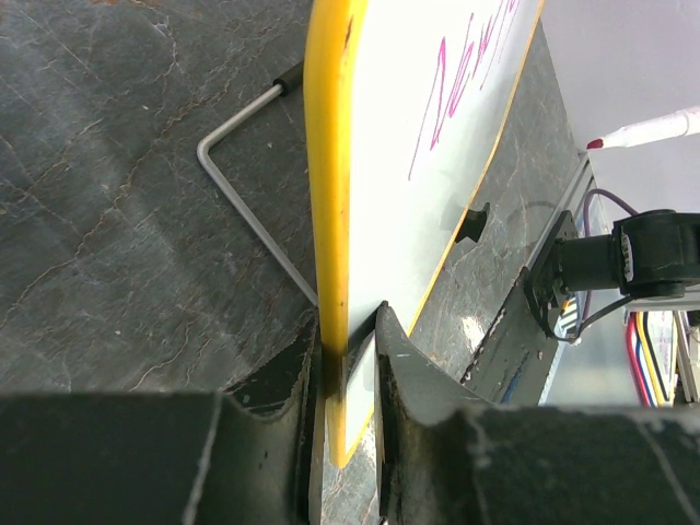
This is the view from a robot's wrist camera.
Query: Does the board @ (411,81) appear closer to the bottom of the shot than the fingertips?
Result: no
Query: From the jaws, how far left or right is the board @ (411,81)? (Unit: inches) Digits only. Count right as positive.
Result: +0.5
